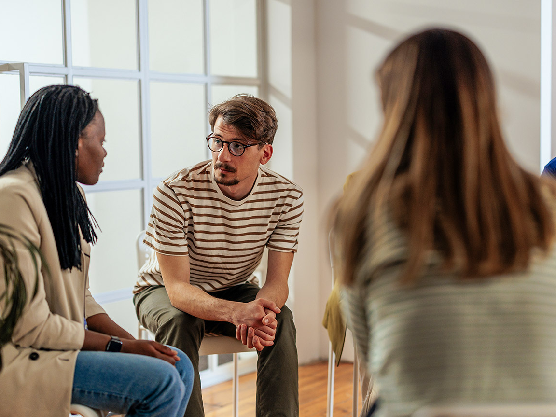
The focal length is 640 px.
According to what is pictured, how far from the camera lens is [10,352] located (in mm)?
1362

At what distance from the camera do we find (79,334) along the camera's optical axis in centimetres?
145

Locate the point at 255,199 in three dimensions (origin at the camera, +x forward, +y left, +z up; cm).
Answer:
(210, 7, 3)

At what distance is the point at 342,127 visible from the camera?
10.4 feet

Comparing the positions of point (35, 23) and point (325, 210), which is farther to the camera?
point (325, 210)

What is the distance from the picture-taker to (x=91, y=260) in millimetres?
2550

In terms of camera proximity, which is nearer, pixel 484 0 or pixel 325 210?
pixel 484 0

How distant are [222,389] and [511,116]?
1.76 m

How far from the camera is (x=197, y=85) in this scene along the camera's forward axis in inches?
116

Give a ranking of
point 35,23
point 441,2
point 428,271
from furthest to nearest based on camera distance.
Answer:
point 441,2, point 35,23, point 428,271

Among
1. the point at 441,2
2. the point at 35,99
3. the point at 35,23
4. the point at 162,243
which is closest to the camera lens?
the point at 35,99

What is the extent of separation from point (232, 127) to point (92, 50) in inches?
32.5

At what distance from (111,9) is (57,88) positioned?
1.14 m

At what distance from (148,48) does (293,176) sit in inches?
35.2

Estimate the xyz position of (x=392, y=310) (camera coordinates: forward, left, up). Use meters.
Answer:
(0.85, -0.15, -0.14)

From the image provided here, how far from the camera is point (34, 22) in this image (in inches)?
91.7

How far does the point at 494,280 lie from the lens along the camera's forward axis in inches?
32.3

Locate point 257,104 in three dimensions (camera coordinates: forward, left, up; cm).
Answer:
(207, 6, 33)

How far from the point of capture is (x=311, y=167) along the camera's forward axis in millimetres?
3228

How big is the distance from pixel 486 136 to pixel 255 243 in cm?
129

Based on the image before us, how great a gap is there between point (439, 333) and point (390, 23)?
243 centimetres

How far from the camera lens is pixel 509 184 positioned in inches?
33.6

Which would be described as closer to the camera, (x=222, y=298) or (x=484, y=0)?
(x=222, y=298)
